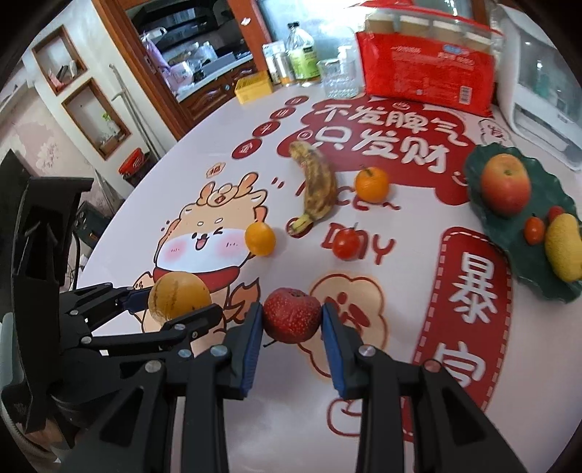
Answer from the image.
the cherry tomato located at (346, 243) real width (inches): 1.0
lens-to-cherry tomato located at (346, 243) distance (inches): 7.5
